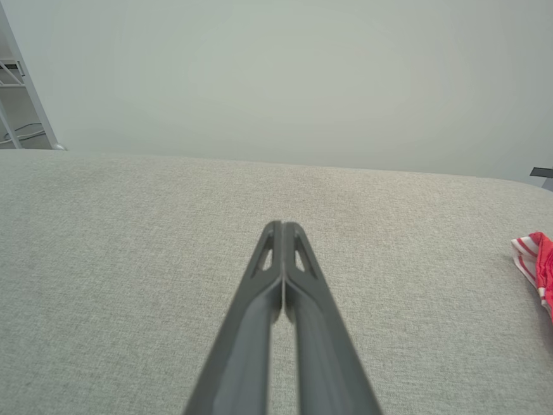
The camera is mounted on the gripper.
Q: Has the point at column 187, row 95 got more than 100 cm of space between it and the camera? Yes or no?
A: No.
